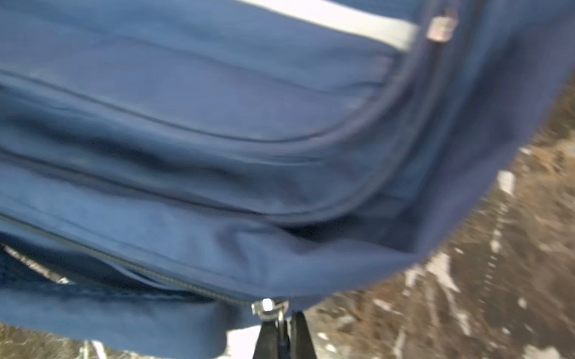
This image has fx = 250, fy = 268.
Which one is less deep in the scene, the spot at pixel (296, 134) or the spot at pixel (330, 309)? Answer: The spot at pixel (296, 134).
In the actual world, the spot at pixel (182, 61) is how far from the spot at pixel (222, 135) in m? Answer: About 0.03 metres.
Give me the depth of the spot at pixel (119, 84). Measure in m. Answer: About 0.08 metres.
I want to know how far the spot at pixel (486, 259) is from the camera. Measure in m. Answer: About 0.14 metres.
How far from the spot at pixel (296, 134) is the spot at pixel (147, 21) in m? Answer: About 0.06 metres.
